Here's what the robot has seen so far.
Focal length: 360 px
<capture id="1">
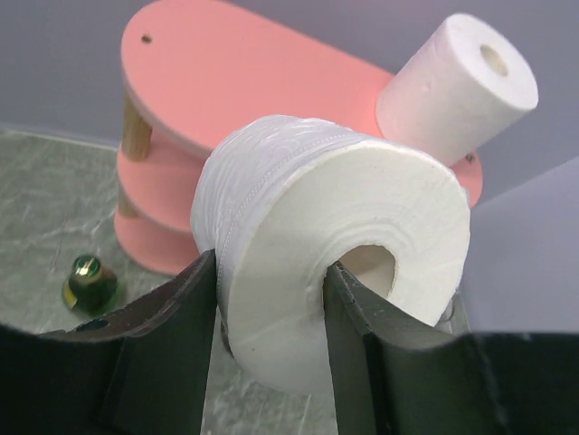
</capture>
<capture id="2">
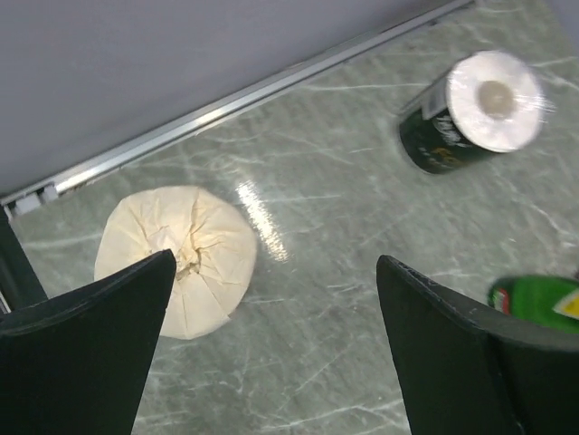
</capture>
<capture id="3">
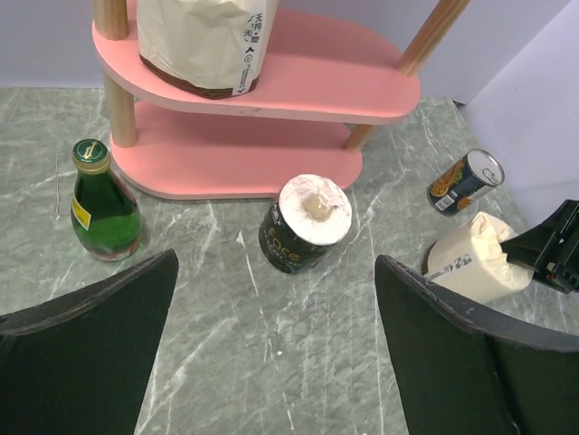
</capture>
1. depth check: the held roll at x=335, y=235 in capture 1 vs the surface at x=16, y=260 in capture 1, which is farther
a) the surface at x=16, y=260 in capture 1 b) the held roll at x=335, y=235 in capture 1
a)
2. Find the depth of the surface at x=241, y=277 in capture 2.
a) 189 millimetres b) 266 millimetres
b)
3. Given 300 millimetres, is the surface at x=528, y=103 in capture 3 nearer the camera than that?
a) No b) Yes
a)
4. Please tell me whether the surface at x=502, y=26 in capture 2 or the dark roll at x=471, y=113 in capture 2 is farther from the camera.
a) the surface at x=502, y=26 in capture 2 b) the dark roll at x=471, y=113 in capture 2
a)
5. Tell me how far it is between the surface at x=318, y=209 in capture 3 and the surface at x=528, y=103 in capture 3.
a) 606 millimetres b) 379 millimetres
a)
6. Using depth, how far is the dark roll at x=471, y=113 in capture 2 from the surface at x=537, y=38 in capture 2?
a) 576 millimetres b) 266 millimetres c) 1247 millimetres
b)
